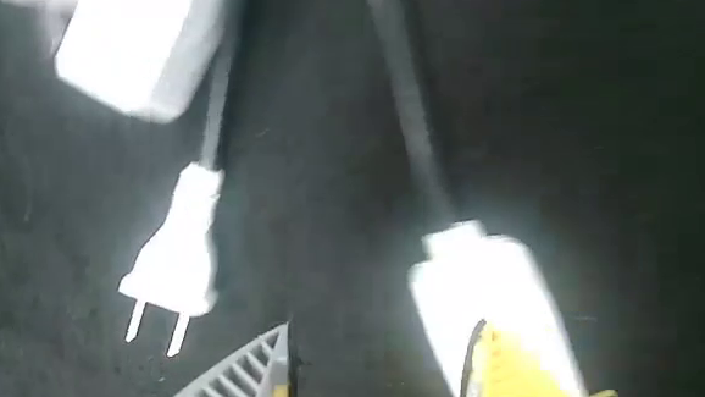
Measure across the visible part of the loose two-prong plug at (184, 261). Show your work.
Physical span ≈ 2.2 cm
Edge pixels: (148, 241), (214, 278)
Apparent span = √((214 − 148)² + (278 − 241)²) = 76 px
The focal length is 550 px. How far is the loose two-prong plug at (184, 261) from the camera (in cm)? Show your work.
Distance from the camera = focal length × physical span / apparent span = 550 × 2.2 / 76 = 15.9 cm
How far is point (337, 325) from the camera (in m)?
0.166
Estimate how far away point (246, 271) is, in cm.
16.4
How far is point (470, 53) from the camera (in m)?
0.149
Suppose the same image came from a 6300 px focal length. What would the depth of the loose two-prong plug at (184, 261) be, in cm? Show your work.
Distance from the camera = focal length × physical span / apparent span = 6300 × 2.2 / 76 = 182.4 cm
